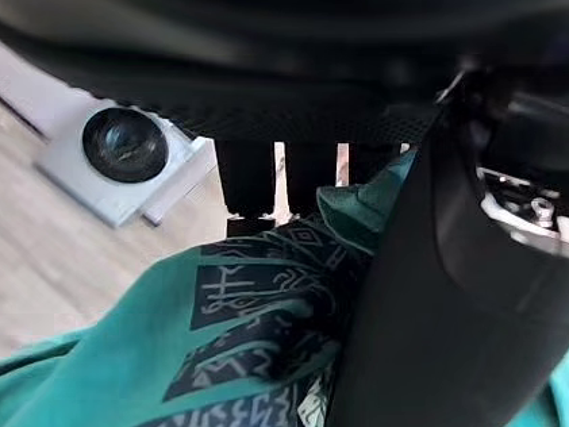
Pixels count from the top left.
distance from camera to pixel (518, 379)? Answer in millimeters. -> about 60 millimeters
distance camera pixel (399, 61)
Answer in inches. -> about 2.7 inches
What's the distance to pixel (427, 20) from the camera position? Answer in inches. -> about 2.4 inches
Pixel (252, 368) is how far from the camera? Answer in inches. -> about 3.2 inches
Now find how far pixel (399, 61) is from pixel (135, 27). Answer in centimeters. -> about 4.2 centimeters
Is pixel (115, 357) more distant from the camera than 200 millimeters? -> no
